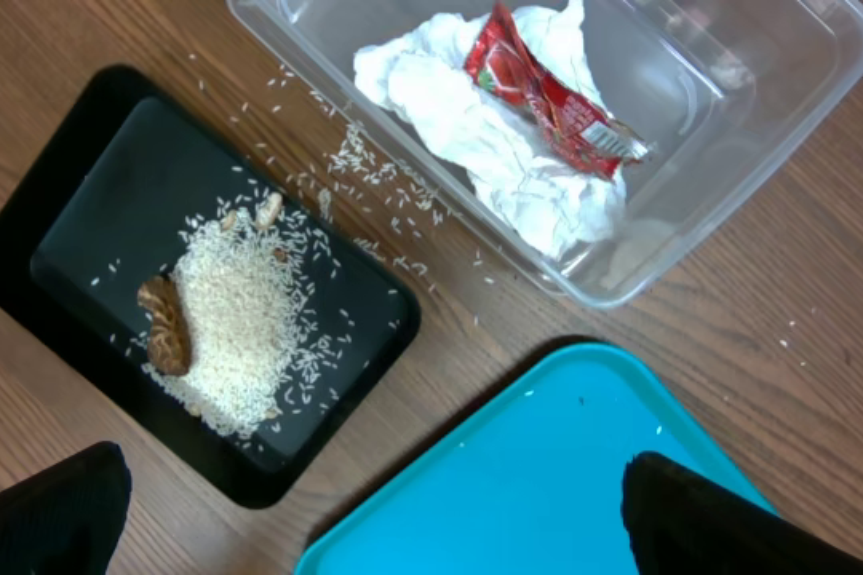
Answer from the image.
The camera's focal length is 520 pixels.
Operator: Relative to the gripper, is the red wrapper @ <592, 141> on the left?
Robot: No
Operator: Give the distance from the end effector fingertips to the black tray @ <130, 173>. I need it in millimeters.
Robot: 354 mm
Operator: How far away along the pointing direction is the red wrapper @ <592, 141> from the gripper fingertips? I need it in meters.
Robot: 0.238 m
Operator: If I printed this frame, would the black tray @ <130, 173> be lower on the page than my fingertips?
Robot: No
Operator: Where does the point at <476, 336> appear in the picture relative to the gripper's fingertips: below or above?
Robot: Above
